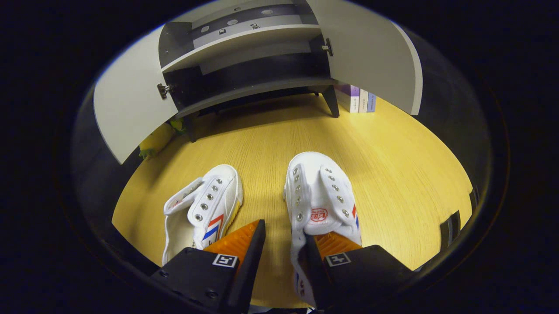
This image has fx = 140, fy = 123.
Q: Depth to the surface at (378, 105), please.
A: About 42.8 cm
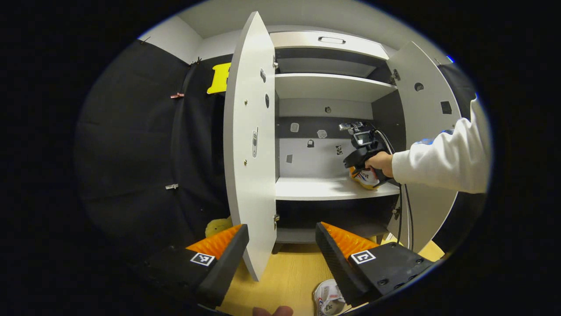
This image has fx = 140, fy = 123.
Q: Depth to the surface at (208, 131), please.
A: About 83.0 cm
